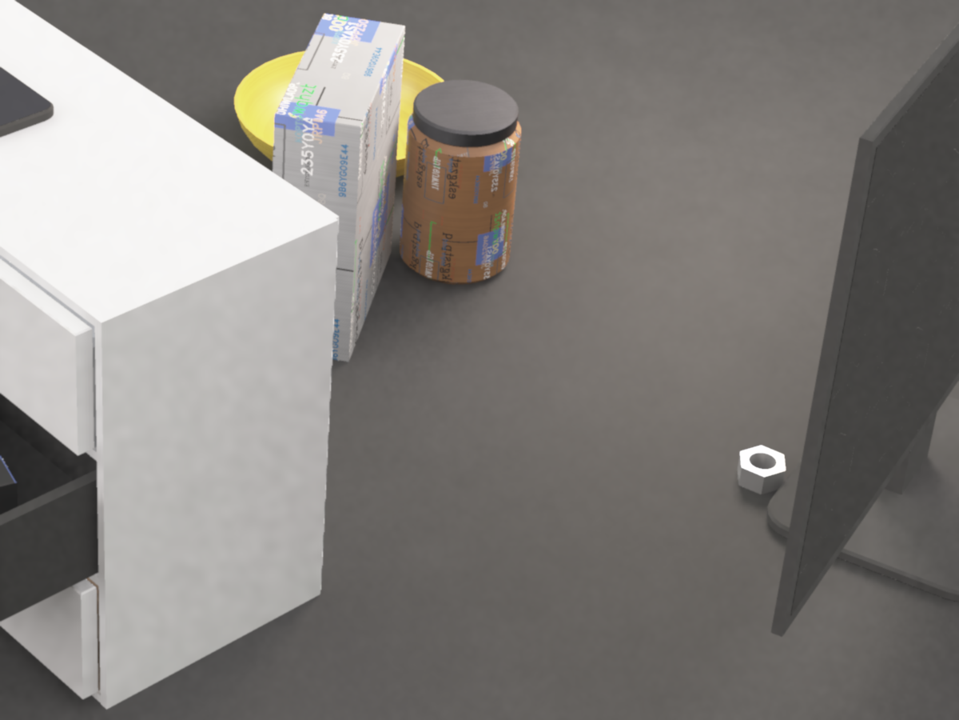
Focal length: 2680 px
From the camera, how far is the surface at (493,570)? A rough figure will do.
1.9 m.

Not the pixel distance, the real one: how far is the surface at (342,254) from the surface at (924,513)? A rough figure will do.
0.5 m.

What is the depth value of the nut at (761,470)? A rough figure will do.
1.9 m.

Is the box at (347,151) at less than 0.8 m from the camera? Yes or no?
No.

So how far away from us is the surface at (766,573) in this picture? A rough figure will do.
1.9 m.

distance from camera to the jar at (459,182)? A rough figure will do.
2.1 m.

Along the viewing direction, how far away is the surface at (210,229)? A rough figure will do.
1.6 m.

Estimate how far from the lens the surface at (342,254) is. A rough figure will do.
2.0 m.

